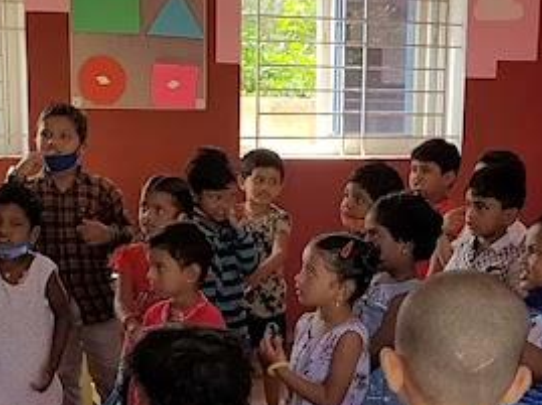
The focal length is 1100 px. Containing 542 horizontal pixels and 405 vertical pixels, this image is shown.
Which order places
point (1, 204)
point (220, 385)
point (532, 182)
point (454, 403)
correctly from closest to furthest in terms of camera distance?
point (454, 403) < point (220, 385) < point (1, 204) < point (532, 182)

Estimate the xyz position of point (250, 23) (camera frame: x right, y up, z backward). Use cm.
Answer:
(-10, 91, -574)

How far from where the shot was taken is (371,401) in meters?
2.80

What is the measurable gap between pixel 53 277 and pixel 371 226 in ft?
3.28

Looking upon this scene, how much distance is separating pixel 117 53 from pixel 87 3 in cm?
26

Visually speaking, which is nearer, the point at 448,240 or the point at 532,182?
the point at 448,240

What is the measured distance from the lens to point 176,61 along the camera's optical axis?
213 inches

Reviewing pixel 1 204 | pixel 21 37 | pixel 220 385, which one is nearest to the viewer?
pixel 220 385

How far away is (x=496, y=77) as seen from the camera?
19.8 feet

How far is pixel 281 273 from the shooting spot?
13.3 feet

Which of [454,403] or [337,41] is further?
[337,41]

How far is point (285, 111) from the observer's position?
585 cm

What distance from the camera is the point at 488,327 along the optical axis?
4.37 ft

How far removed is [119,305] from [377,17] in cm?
294

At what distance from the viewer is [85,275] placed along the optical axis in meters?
3.96

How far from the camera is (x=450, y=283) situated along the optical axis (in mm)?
1383

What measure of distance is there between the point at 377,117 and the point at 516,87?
79 cm

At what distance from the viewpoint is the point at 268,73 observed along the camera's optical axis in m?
5.80

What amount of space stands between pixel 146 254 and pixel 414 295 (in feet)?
7.61

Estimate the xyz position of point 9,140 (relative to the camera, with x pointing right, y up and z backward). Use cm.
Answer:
(-121, 28, -528)

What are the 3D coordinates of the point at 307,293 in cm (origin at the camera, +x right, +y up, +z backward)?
(9, -22, -261)

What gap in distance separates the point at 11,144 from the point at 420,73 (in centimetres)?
227

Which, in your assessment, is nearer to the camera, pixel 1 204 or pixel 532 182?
pixel 1 204
